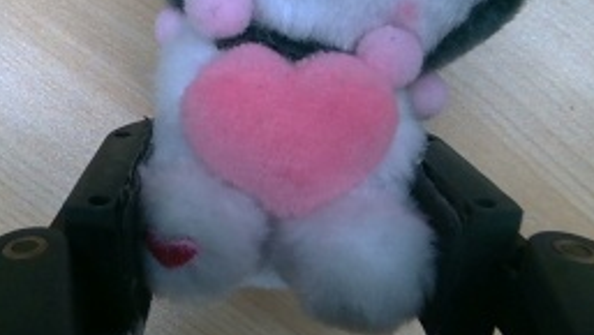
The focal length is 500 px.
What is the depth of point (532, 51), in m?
0.133
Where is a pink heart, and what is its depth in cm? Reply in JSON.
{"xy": [292, 123], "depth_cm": 6.3}
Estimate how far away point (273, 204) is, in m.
0.067
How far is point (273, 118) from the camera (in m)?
0.063
